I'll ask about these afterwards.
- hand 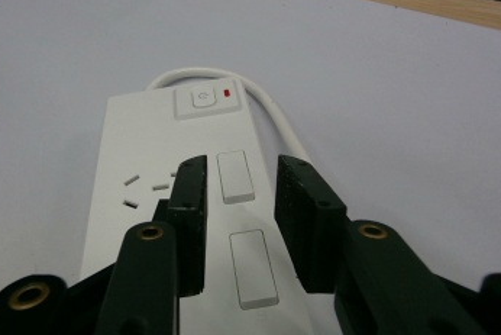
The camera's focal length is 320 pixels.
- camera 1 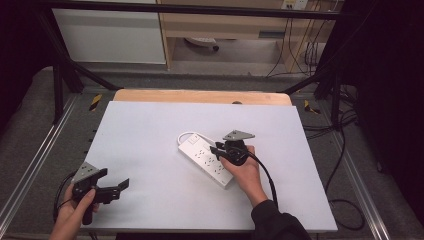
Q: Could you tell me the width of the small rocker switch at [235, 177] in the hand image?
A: 1.3 centimeters
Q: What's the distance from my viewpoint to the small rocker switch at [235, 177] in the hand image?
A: 14.5 centimeters
